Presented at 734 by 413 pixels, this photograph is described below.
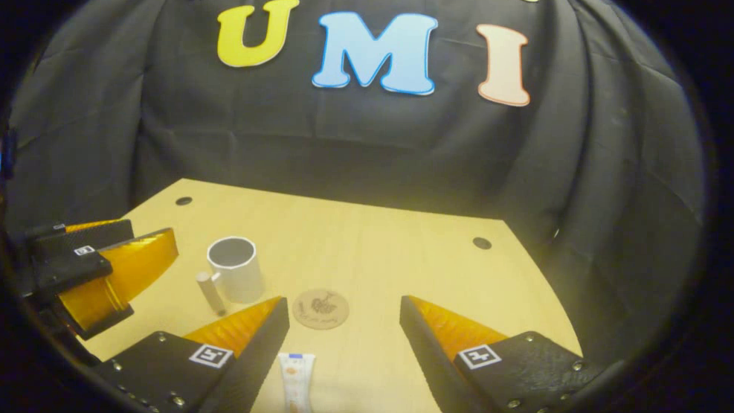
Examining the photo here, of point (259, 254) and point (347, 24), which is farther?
point (347, 24)

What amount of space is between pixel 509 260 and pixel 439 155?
1.254 ft

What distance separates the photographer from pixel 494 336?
8.4cm

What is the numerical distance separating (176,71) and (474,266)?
121.4cm

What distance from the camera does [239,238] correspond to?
0.32 meters

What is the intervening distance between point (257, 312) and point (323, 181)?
0.65 meters

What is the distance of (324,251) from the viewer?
1.584ft

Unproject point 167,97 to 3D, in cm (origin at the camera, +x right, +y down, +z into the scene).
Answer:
(-77.7, -47.8, 59.8)

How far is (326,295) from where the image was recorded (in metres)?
0.36

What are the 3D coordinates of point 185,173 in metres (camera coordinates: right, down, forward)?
(-0.718, -0.143, 0.745)

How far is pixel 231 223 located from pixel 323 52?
60.5 centimetres

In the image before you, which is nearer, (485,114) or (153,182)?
(485,114)

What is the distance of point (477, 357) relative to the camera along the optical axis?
0.07 m

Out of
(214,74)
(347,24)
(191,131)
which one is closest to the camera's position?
(347,24)

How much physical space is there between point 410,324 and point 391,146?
0.62 meters

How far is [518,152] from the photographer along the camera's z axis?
0.62m

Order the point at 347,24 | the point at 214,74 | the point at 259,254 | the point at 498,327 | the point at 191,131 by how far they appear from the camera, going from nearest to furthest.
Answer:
the point at 498,327
the point at 259,254
the point at 347,24
the point at 214,74
the point at 191,131

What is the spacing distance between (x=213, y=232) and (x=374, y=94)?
0.59 metres

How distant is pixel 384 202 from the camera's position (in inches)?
29.44

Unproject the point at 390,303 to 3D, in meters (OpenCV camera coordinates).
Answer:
(0.040, 0.183, 0.371)

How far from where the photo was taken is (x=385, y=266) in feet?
1.53

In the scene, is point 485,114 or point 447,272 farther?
point 485,114

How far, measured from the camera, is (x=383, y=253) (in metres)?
0.50
